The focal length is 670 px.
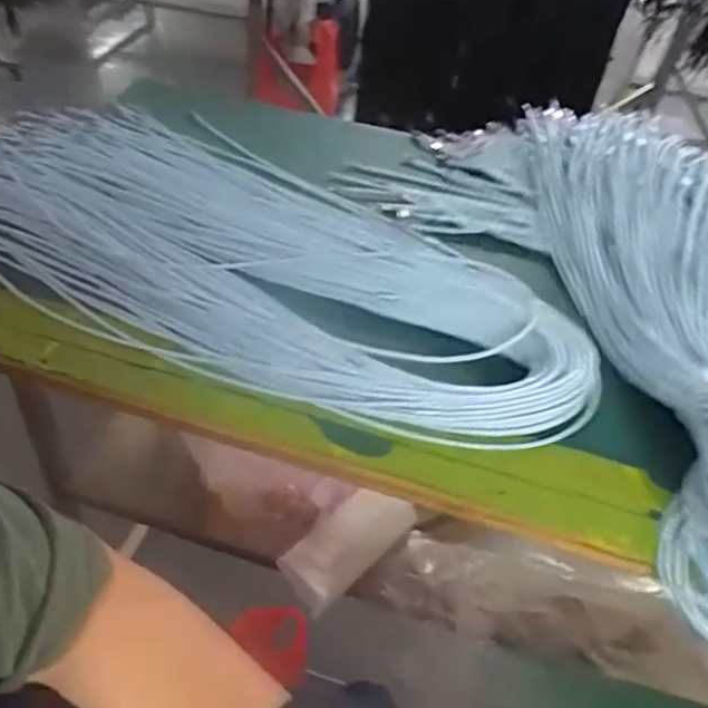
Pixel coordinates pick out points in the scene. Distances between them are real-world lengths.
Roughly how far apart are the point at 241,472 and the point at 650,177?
0.606m

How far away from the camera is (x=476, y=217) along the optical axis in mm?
788

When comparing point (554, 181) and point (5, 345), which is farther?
point (554, 181)

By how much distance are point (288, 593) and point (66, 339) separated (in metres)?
0.589

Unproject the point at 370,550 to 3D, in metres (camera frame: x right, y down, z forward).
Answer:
(0.020, 0.240, 0.826)

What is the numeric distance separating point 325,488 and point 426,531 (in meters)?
0.142

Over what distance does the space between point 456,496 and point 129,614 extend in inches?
9.95

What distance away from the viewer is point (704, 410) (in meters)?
0.524

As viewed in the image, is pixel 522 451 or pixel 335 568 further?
pixel 335 568

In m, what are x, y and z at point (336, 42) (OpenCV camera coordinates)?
(-0.066, -1.138, 2.408)

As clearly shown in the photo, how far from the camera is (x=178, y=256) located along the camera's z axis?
0.657 meters

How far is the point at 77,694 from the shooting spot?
381 mm

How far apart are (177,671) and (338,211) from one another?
51.8 cm

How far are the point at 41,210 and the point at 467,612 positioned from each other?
67.1 centimetres

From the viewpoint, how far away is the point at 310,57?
2.493 meters

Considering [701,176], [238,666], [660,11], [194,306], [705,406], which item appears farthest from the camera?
[660,11]

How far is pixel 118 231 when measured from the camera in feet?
2.240

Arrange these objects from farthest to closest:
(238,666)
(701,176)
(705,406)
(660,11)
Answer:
(660,11), (701,176), (705,406), (238,666)

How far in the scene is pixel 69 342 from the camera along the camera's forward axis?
0.578 meters

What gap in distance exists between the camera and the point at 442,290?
666 millimetres

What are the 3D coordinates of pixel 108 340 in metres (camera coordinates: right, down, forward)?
(-0.220, -0.012, 0.584)

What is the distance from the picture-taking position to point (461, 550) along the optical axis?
872 mm
